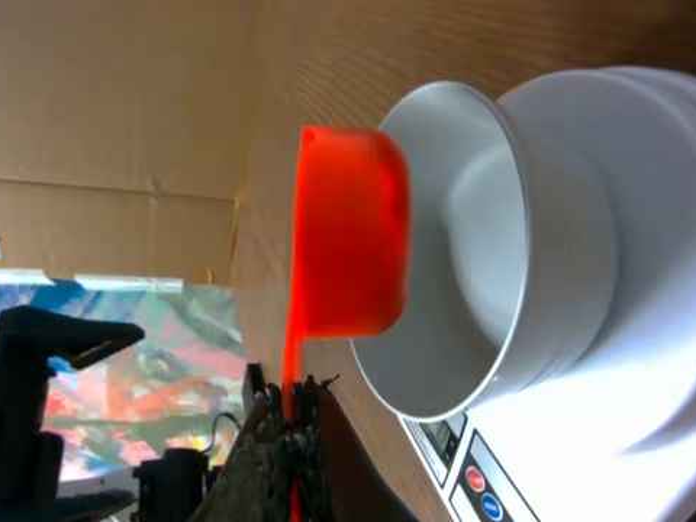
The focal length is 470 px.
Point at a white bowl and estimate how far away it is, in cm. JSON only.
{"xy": [496, 325], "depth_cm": 18.6}
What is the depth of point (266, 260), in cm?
74.5
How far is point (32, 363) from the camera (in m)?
0.302
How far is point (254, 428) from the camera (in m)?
0.081
